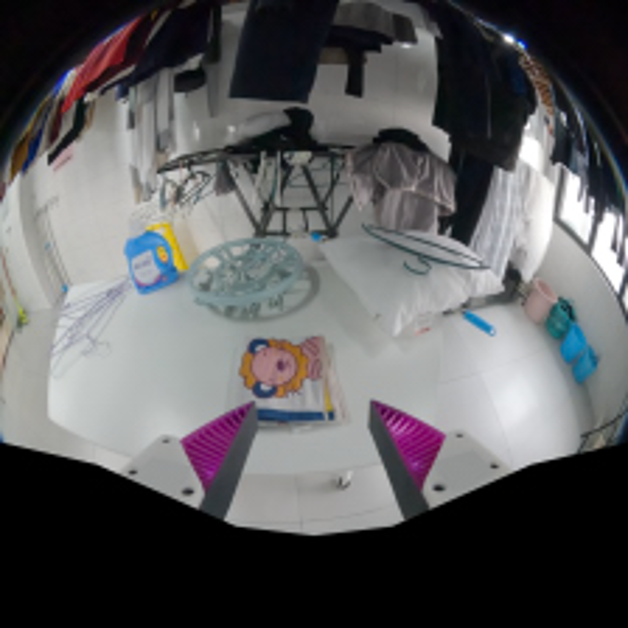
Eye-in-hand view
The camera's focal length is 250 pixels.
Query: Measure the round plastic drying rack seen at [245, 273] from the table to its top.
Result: about 7.3 centimetres
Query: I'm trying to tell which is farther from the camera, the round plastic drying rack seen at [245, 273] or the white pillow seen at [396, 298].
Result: the round plastic drying rack
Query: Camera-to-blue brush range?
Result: about 59.9 centimetres
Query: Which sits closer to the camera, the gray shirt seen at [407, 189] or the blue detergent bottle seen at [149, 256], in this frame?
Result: the blue detergent bottle
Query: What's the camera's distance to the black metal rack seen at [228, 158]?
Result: about 94.5 centimetres
